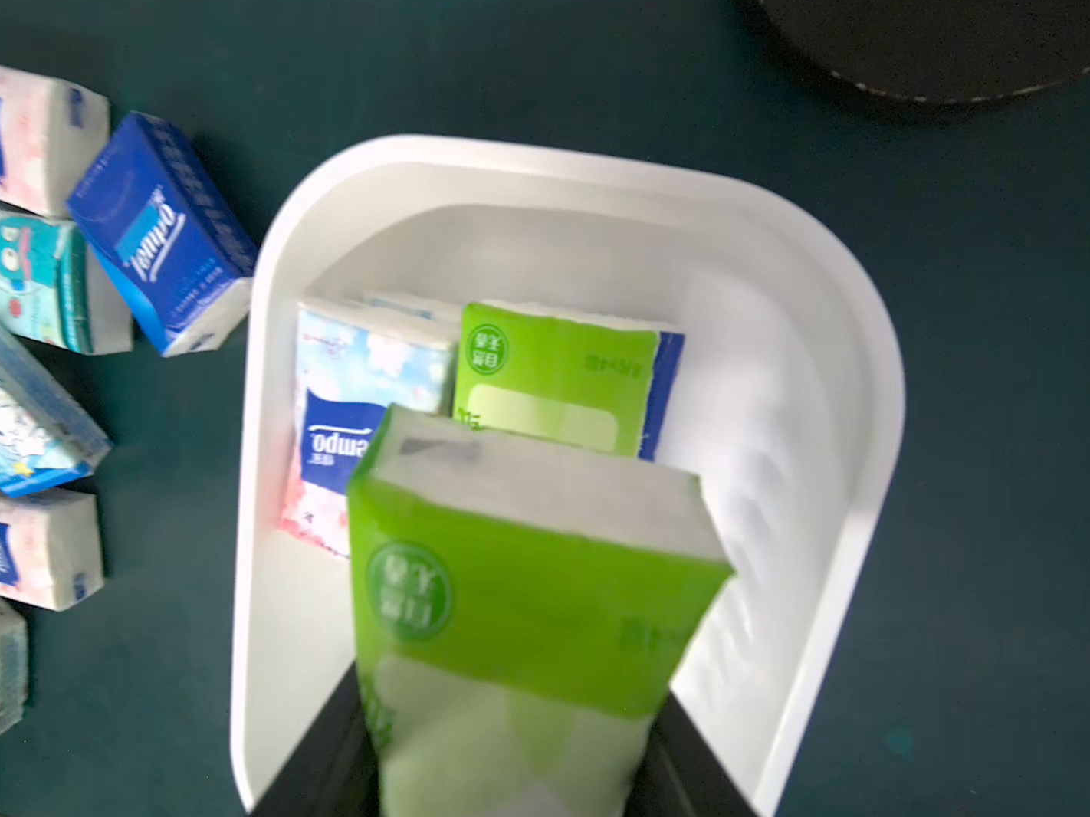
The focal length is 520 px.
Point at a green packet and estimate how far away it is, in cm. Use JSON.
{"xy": [542, 571], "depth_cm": 6.1}
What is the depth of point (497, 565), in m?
0.061
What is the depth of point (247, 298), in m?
0.222
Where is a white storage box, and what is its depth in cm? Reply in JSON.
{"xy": [450, 188], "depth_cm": 15.1}
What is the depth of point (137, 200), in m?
0.206
